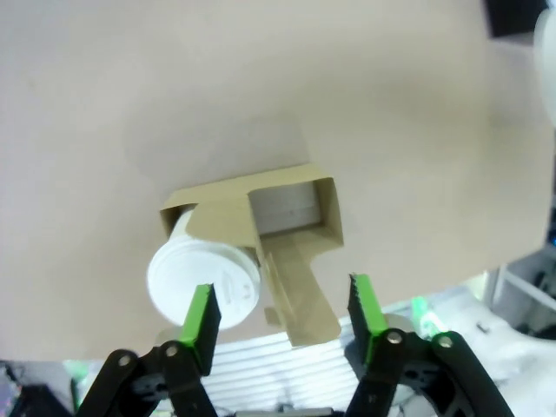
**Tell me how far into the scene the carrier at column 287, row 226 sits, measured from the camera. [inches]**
16.3

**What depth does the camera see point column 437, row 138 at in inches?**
16.3

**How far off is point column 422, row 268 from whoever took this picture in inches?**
18.7

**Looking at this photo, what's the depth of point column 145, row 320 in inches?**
16.5

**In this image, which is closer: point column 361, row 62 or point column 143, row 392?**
point column 143, row 392

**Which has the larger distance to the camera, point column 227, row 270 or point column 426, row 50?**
point column 426, row 50

